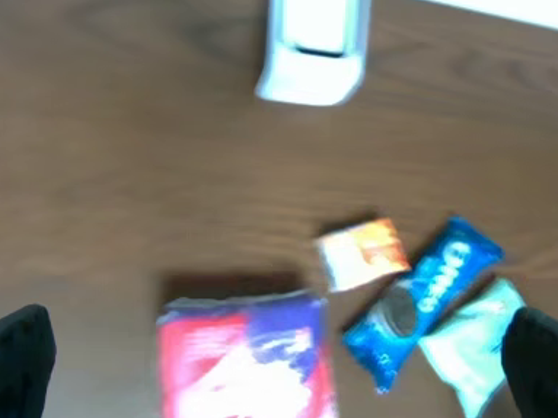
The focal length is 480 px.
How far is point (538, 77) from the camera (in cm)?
63.9
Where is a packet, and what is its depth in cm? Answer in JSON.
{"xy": [380, 338], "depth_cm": 43.1}
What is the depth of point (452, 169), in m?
0.55
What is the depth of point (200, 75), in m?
0.48
